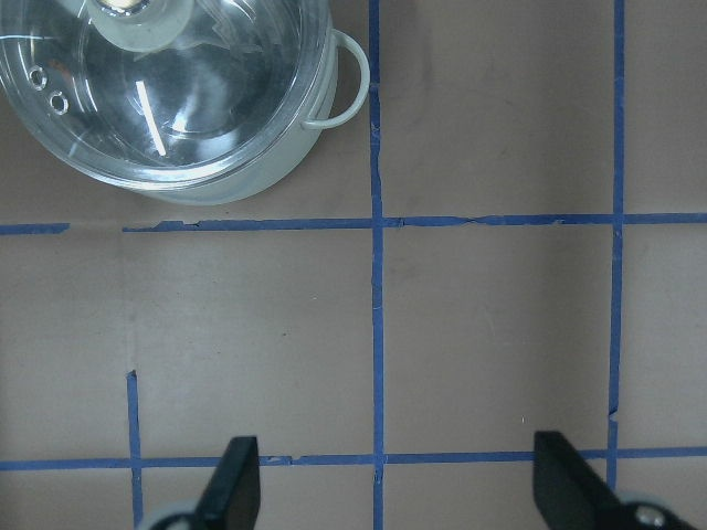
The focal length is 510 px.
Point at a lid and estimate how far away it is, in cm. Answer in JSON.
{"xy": [152, 94], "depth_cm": 41.9}
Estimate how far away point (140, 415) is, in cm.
51.1
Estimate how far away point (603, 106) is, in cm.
49.3
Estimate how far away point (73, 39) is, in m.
0.41
